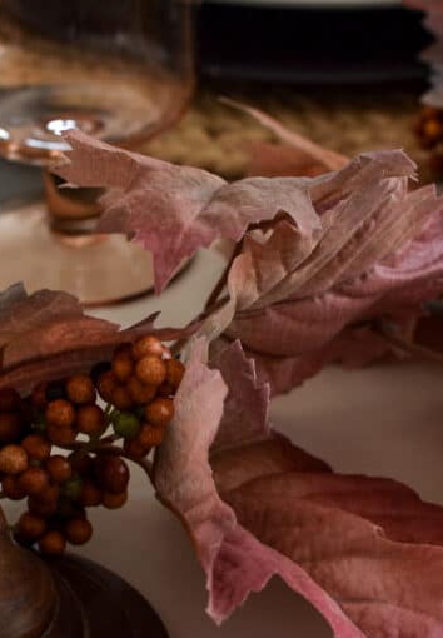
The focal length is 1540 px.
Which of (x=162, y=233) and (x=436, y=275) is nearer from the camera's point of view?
(x=162, y=233)

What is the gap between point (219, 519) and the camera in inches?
14.8

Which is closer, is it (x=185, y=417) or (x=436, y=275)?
(x=185, y=417)

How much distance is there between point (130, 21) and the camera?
23.8 inches

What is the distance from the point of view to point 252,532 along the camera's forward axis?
1.34 ft

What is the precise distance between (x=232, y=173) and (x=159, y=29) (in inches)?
2.9

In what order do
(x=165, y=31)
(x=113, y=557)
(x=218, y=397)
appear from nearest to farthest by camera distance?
(x=218, y=397) < (x=113, y=557) < (x=165, y=31)

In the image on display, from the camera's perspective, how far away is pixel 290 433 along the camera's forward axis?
1.70ft

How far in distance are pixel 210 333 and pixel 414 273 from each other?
8 centimetres

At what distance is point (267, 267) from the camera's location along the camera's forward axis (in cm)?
43

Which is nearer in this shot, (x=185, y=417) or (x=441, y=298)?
(x=185, y=417)

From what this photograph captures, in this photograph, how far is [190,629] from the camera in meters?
0.44

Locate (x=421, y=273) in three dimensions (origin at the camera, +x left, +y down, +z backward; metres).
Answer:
(-0.06, -0.01, -0.46)

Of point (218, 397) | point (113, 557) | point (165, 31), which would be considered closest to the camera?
point (218, 397)

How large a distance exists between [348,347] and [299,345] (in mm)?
69

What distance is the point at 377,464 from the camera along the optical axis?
0.51 m

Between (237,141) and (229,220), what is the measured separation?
0.95 ft

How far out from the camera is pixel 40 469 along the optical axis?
0.41m

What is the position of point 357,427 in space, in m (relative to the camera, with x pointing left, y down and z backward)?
(-0.05, 0.04, -0.52)

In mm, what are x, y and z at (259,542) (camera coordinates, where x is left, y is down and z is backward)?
(-10, 57, -391)

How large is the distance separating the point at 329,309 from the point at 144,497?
9cm

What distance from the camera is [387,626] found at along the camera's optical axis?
39 centimetres

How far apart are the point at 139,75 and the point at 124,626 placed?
258 millimetres
